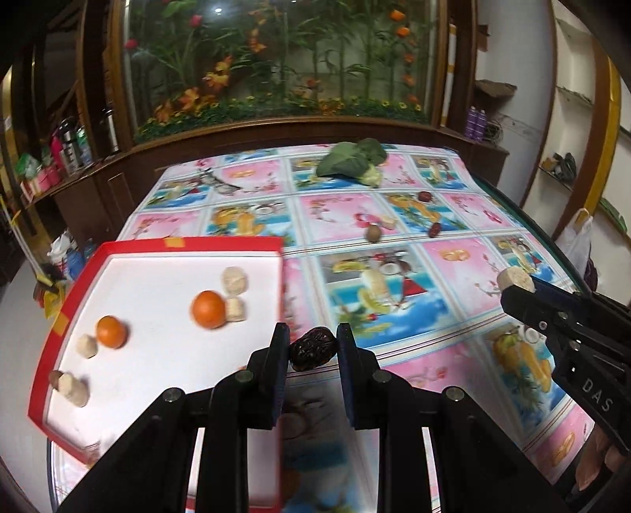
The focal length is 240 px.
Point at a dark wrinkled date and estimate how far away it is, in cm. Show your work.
Position in the image: (314, 348)
Edges: (301, 336), (323, 365)
Size in the image = √((323 − 301)² + (365 − 336)²) = 36 px
Real size ≈ 1.8 cm
Depth = focal length × real size ÷ size in the image = 240 × 1.8 ÷ 36 = 12.0 cm
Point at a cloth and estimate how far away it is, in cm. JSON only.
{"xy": [454, 276], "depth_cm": 25.5}
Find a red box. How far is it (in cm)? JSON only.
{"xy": [118, 247], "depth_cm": 24.4}
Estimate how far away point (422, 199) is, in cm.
38.6
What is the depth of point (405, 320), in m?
0.21
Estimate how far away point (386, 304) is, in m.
0.23
